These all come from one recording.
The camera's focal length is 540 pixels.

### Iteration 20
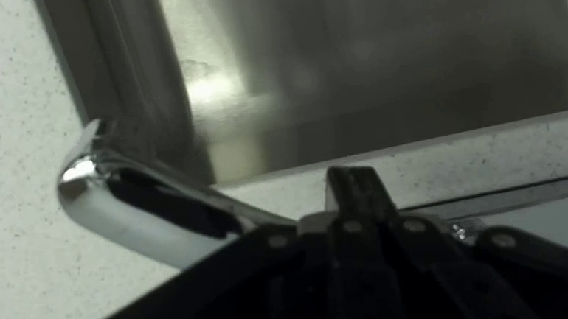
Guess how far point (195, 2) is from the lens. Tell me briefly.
404 mm.
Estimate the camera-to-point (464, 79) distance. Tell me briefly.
Looks like 426 mm.
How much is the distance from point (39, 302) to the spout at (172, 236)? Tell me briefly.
Just about 215 mm.
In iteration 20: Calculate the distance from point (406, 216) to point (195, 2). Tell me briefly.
Straight line: 316 mm.

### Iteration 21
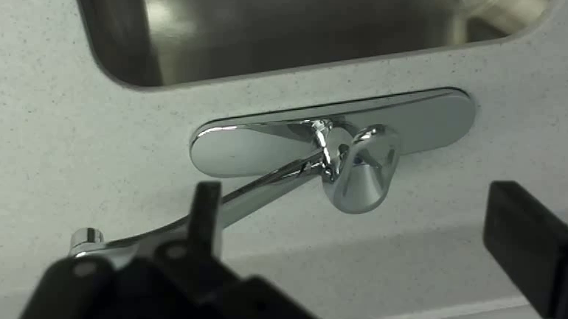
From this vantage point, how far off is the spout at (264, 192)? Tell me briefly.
It's 415 mm away.
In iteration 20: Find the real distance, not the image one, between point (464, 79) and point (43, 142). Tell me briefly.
Roughly 308 mm in a straight line.
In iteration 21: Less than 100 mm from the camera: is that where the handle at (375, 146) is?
no
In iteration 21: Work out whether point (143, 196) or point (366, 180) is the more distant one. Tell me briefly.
Point (143, 196) lies farther out.
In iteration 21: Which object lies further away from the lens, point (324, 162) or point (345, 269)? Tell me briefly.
Point (345, 269) is the farther one.
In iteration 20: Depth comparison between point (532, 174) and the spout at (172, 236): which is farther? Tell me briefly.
My answer is point (532, 174).
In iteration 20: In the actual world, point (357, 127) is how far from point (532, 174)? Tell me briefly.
Best guess: 113 mm.
